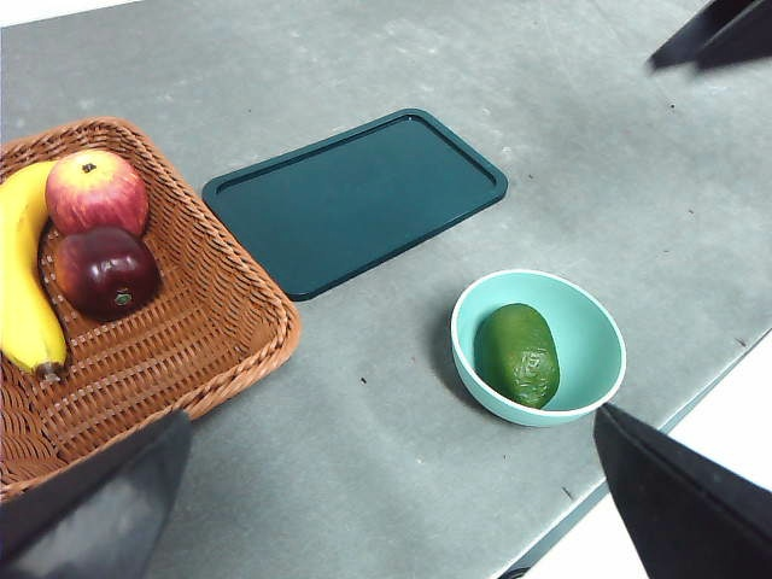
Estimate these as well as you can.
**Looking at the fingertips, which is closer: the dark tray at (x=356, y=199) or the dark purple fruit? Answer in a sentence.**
Pretty sure it's the dark purple fruit.

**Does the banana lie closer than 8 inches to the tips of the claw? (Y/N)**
N

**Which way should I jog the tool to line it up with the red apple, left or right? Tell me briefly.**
Easy: left.

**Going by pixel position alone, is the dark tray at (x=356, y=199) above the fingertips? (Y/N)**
Y.

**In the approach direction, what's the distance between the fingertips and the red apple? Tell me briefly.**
Looks like 11.4 inches.

